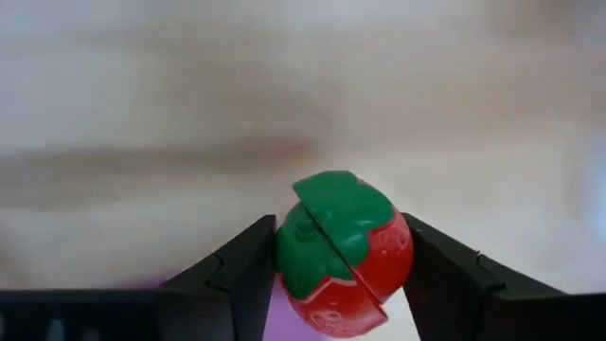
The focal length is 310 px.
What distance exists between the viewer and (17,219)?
9.7cm

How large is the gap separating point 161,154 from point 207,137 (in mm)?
16

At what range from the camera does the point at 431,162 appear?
0.470 feet

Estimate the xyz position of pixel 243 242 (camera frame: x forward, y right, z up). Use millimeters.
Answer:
(79, -16, -18)

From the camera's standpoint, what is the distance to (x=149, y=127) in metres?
0.098

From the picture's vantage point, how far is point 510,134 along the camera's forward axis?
153mm

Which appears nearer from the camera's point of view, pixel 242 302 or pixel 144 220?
pixel 242 302

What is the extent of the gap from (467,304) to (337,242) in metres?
0.032

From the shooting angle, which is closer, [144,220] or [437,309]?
[437,309]

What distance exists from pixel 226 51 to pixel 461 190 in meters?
0.132

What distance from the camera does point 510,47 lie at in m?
0.130

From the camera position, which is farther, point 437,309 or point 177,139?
point 177,139

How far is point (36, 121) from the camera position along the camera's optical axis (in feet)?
0.288

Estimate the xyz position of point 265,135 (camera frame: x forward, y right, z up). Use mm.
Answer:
(112, -15, 14)

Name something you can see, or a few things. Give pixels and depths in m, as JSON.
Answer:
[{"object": "green-capped fruit", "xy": [343, 254], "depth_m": 0.078}]

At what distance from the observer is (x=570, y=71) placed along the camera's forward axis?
148mm

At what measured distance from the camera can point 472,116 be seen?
0.140m

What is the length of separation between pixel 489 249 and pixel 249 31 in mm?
188
